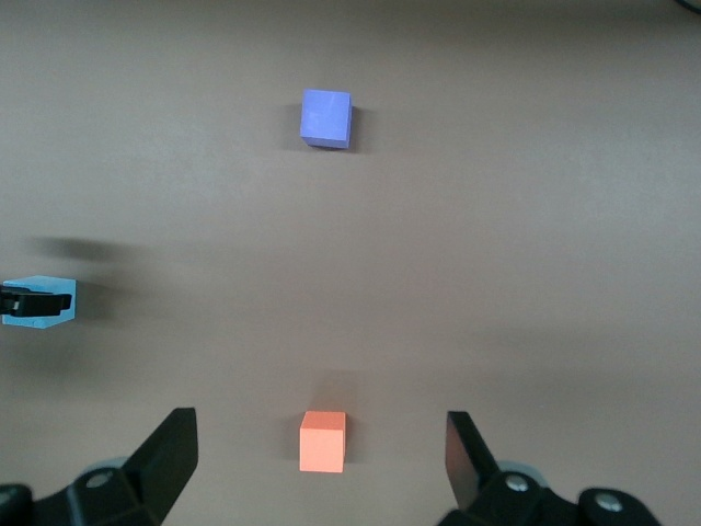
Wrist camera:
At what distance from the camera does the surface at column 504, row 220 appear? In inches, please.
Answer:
I'd estimate 23.8 inches.
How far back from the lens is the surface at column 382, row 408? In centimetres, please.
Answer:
It's roughly 64.0 centimetres from the lens.
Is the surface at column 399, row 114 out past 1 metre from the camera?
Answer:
no
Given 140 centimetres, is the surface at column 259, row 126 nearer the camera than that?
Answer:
yes
